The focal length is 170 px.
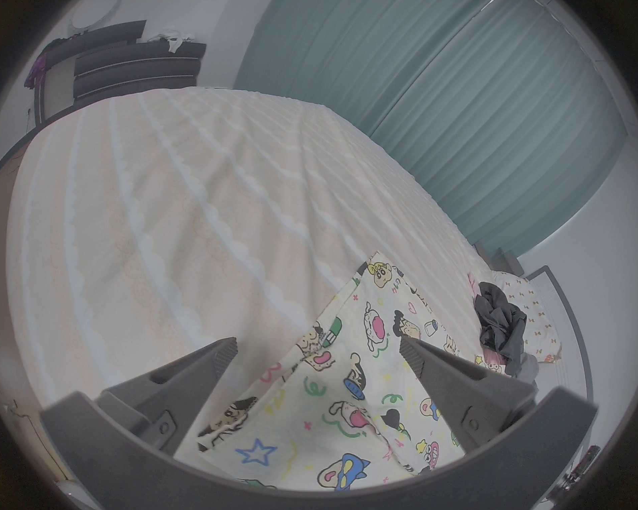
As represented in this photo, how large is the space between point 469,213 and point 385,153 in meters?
0.885

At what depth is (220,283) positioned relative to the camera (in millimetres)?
142

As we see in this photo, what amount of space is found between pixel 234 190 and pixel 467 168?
153.5 centimetres

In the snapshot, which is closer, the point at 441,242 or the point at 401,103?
the point at 441,242

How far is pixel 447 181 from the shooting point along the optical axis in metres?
1.094

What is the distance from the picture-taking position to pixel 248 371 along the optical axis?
0.373 ft

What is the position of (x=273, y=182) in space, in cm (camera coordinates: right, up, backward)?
(-6.8, 11.1, -24.9)

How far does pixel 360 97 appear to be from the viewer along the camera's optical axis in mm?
1025

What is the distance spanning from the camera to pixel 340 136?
564mm

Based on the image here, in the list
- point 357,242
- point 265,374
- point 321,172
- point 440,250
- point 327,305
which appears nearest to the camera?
point 265,374

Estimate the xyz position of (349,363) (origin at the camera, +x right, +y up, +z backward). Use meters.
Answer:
(0.031, -0.109, -0.156)

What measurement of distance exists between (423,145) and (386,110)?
37.7 cm

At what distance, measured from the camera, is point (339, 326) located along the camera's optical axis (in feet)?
0.575

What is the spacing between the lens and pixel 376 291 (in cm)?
23.7

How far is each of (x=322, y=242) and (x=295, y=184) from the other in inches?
4.24

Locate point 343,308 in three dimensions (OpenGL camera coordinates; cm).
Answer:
(2.8, -6.0, -18.9)

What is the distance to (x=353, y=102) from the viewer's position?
3.524 ft

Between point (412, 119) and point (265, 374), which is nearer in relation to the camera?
point (265, 374)

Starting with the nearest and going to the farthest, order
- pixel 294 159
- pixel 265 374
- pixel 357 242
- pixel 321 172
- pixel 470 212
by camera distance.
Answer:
pixel 265 374, pixel 357 242, pixel 294 159, pixel 321 172, pixel 470 212

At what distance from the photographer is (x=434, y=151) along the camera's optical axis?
40.39 inches

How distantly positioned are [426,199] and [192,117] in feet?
3.270

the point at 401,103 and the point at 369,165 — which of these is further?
the point at 401,103
